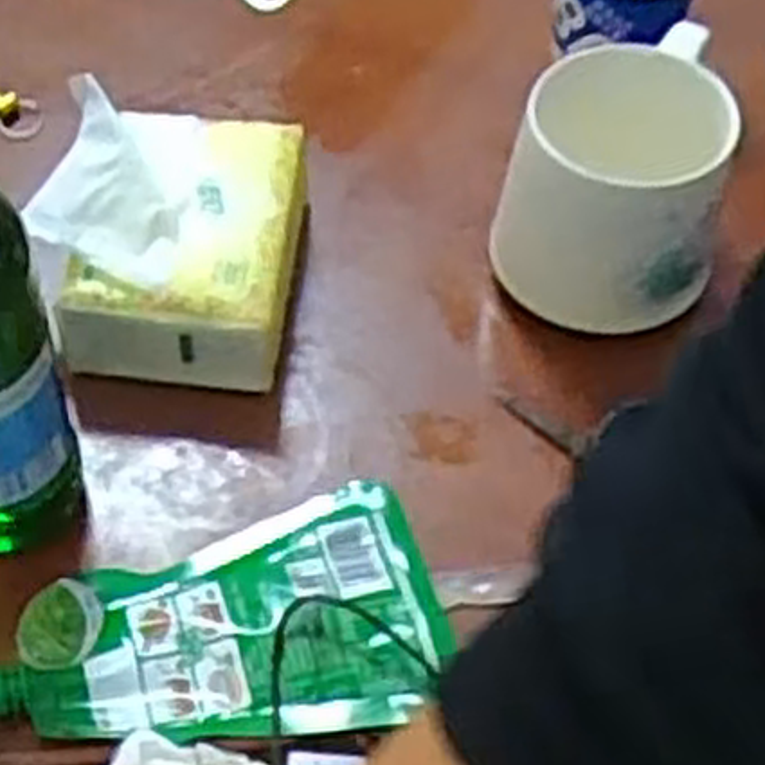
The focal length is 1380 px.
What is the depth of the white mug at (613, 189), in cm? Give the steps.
Edge pixels: (613, 45), (613, 337)
True size ≈ 13.3 cm
Size in pixels = 337 − 45 = 292 px
Depth = focal length × true size / size in pixels = 1380 × 13.3 / 292 = 62.9 cm
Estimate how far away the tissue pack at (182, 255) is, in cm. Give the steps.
Edge pixels: (91, 75), (91, 376)
True size ≈ 14.0 cm
Size in pixels = 376 − 75 = 301 px
Depth = focal length × true size / size in pixels = 1380 × 14.0 / 301 = 64.2 cm
